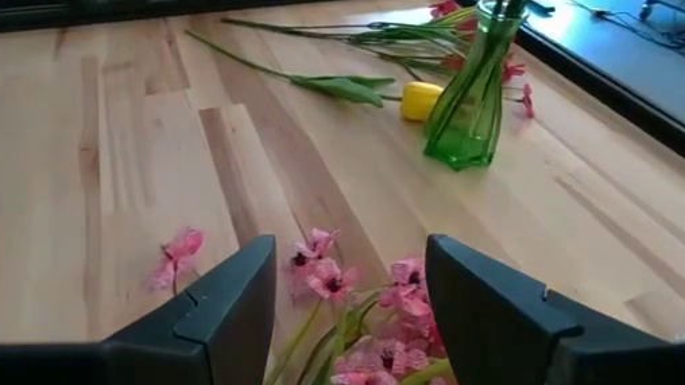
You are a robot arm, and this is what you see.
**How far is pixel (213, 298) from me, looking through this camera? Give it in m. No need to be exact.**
0.07 m

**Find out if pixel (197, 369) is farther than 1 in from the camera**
yes

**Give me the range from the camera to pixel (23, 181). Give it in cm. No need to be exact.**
32 cm

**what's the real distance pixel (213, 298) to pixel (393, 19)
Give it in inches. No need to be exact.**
23 in

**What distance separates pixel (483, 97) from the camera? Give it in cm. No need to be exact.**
35 cm

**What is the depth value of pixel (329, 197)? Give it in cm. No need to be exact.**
34 cm

